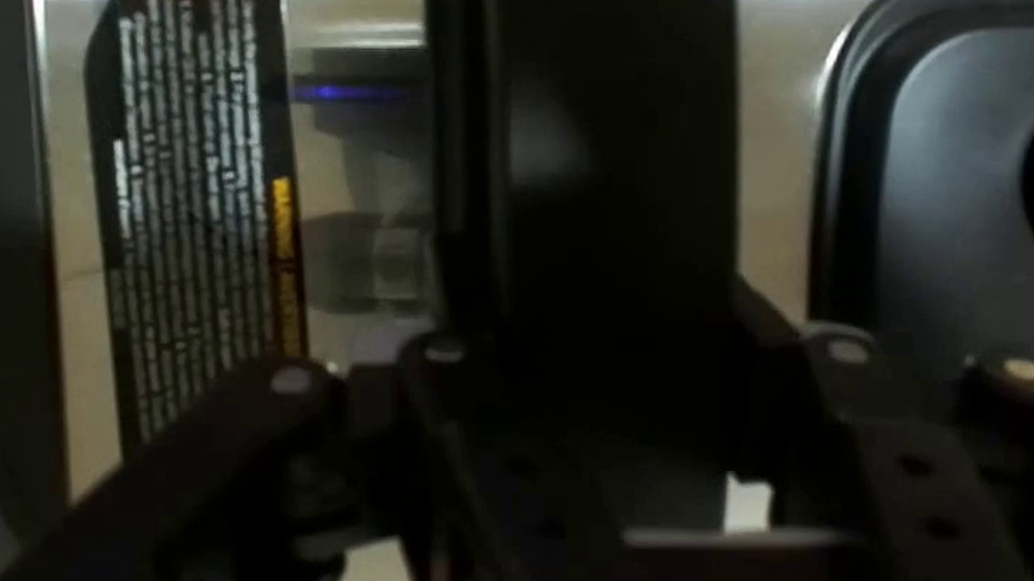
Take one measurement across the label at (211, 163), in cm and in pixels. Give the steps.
True size ~ 3.4 cm
Endpoints: (95, 175), (293, 156)
Apparent size = sqrt((293 - 95)**2 + (175 - 156)**2) = 199 px
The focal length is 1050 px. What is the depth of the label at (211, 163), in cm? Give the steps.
Distance = focal length * true size / apparent size = 1050 * 3.4 / 199 = 17.9 cm
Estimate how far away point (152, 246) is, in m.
0.178
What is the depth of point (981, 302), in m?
0.176
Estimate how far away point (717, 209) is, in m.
0.137
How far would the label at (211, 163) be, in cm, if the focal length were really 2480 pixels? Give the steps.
Distance = focal length * true size / apparent size = 2480 * 3.4 / 199 = 42.4 cm
